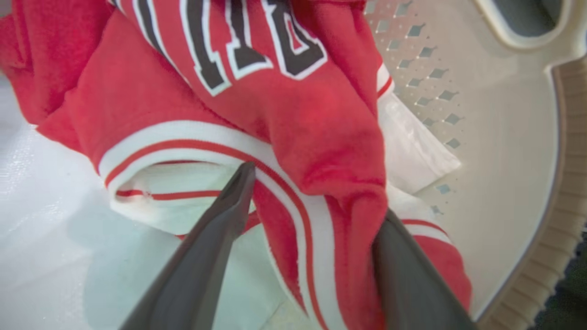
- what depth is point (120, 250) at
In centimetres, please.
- 13.1 centimetres.
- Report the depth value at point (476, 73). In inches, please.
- 4.1 inches.
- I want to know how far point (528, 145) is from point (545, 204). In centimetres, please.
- 2.6 centimetres.
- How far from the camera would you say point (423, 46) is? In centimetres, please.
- 11.6 centimetres.
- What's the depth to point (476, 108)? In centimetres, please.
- 11.0 centimetres.
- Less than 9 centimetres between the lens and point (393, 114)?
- No.
